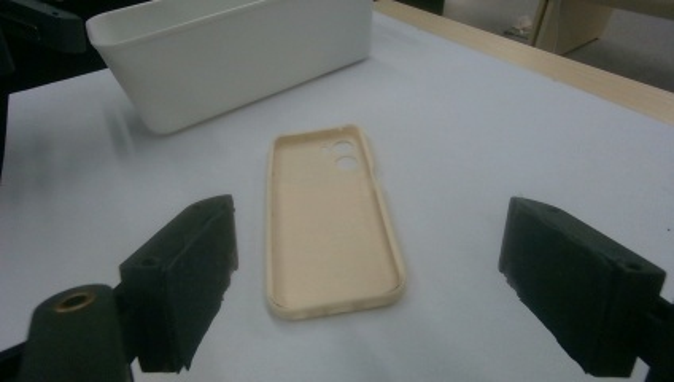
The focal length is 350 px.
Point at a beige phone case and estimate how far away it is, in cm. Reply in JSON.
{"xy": [336, 268], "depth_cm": 21.7}
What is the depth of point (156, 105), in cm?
31.4
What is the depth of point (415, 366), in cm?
17.4
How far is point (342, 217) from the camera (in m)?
0.245
